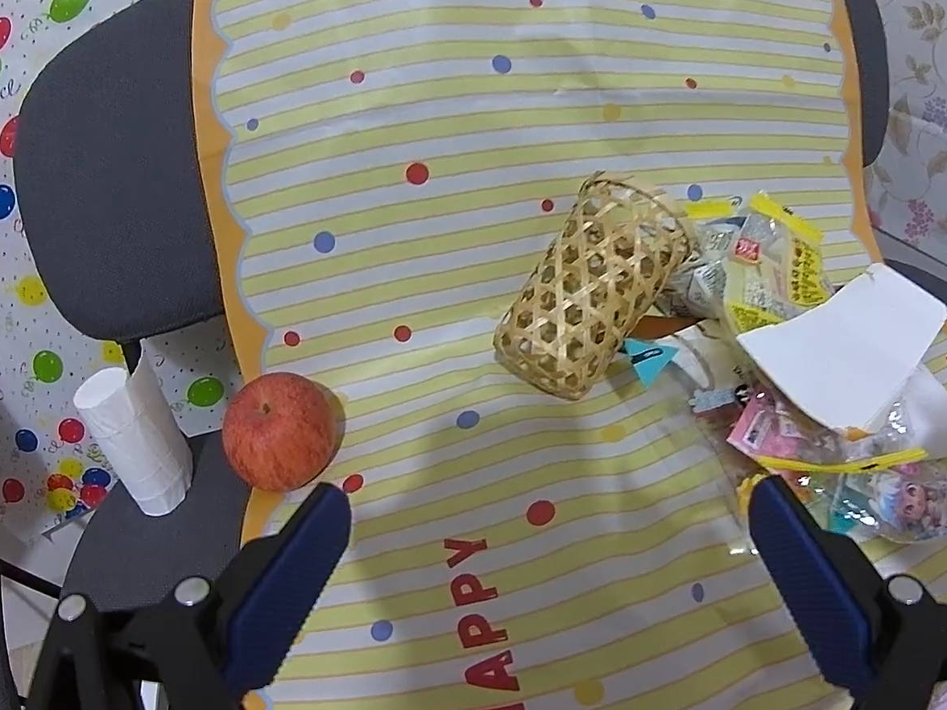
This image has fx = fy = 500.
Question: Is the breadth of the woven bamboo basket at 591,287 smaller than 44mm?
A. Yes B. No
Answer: B

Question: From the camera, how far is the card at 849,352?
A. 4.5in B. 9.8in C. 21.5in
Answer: B

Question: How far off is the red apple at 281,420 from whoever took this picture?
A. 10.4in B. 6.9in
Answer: A

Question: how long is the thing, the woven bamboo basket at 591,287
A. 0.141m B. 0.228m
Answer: A

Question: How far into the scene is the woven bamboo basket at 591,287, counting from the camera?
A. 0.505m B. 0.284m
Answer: B

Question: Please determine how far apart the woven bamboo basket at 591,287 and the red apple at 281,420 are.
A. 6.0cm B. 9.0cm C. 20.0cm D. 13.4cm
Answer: C

